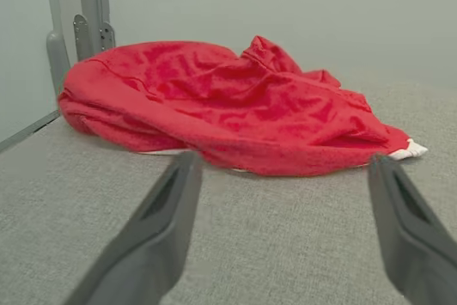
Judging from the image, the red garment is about 28.8 centimetres long.
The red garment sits 34.6 centimetres from the camera.
